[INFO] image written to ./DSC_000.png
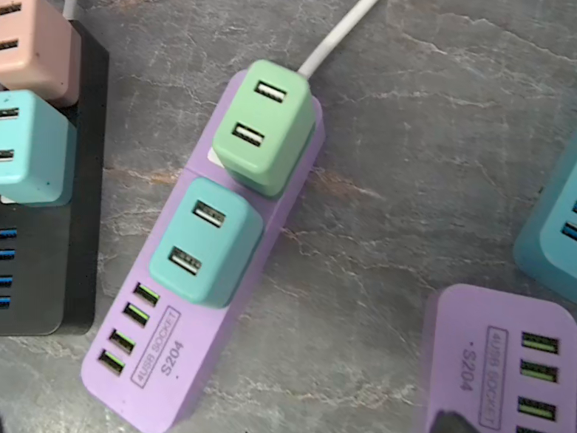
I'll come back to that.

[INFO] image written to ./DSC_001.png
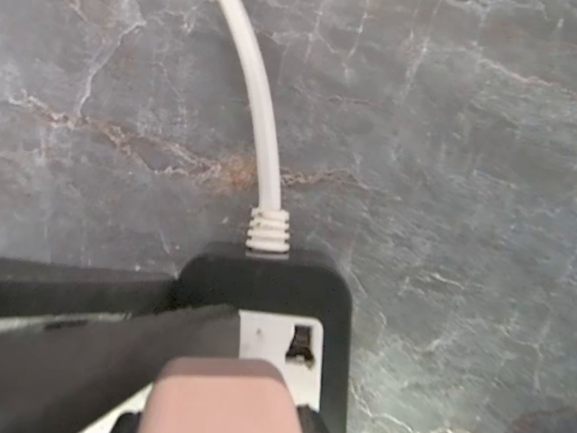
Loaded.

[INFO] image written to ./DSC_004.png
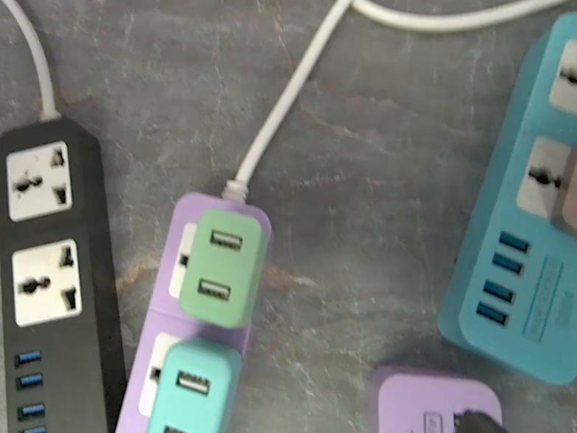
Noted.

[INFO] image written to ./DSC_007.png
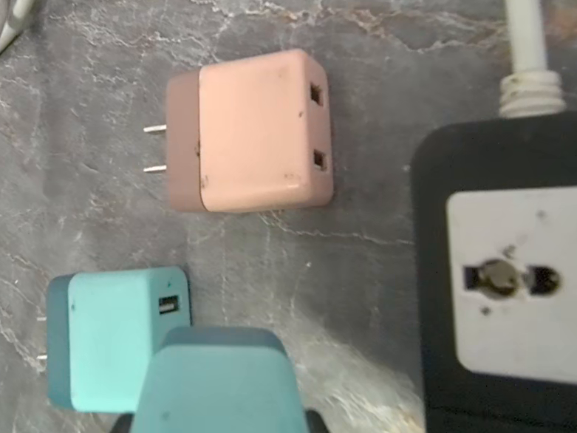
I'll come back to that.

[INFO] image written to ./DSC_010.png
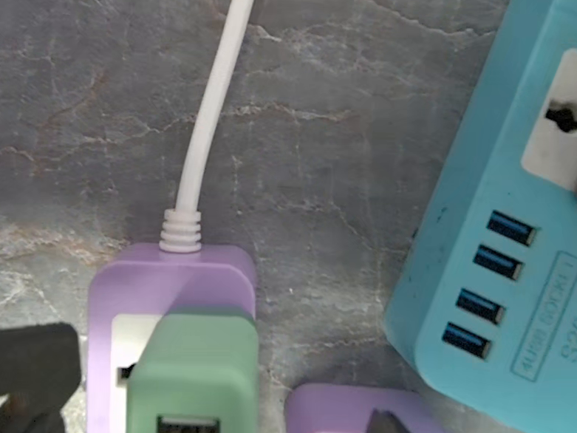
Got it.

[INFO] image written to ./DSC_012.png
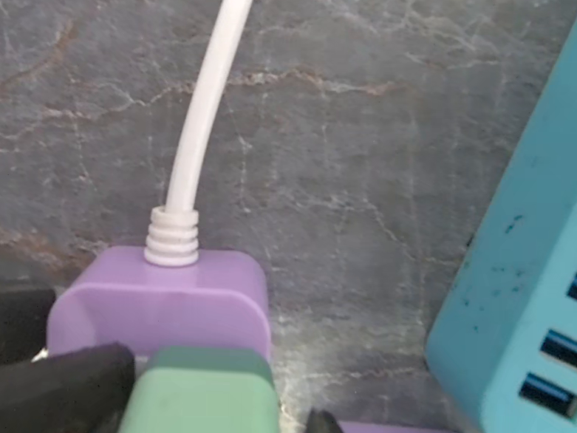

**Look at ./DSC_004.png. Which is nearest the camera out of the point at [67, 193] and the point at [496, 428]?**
the point at [496, 428]

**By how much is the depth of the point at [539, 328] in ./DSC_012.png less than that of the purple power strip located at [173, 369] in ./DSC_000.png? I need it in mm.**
105 mm

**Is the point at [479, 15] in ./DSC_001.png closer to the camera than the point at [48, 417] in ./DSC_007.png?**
yep

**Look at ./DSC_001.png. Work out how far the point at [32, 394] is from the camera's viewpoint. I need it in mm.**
74 mm

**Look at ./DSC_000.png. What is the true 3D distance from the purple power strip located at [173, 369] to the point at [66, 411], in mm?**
76 mm

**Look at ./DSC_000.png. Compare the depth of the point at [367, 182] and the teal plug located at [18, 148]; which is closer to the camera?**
the teal plug located at [18, 148]

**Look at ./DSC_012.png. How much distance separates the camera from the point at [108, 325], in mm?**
106 mm

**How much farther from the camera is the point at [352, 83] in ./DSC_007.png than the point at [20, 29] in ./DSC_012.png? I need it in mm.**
33 mm

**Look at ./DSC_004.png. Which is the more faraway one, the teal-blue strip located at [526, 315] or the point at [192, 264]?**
the teal-blue strip located at [526, 315]

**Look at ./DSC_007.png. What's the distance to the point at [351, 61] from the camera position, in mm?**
155 mm

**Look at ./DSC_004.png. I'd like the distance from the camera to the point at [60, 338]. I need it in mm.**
234 mm

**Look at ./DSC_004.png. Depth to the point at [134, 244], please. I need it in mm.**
271 mm

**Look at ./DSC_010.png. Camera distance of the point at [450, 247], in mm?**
150 mm

